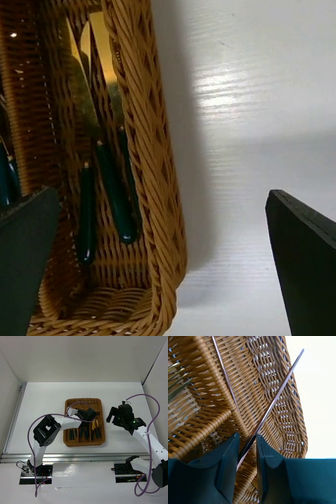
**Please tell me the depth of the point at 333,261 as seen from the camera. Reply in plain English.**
Its depth is about 8.6 centimetres.

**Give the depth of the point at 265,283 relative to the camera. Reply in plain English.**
29.6 centimetres or so.

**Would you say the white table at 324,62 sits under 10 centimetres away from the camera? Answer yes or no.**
no

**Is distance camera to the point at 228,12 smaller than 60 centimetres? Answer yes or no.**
yes

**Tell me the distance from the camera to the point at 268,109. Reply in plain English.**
Its depth is about 27.1 centimetres.

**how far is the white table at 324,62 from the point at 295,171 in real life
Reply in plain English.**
The distance is about 7.7 centimetres.

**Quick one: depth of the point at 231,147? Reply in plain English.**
28.6 centimetres from the camera.

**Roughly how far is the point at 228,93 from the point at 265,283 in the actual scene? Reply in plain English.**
Estimated: 14.6 centimetres.

